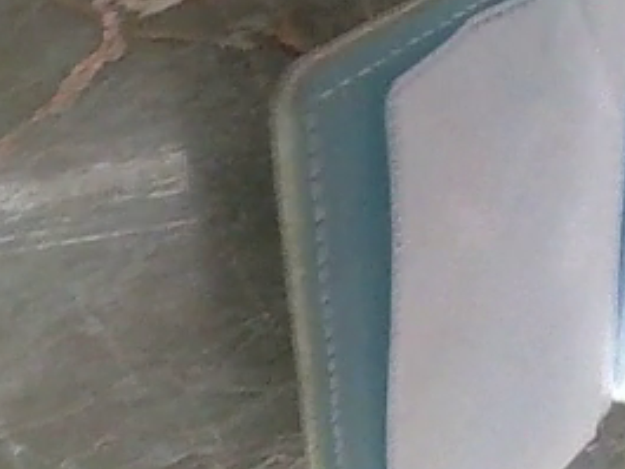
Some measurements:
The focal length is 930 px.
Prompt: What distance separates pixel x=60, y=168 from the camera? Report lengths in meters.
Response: 0.131 meters

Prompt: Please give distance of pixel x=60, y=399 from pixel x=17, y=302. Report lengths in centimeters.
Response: 2.0 centimeters

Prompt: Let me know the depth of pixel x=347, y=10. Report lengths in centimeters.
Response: 13.2 centimeters

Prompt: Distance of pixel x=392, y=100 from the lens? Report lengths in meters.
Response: 0.103 meters

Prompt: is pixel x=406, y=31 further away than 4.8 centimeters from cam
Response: Yep

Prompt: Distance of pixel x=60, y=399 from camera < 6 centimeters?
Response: Nope

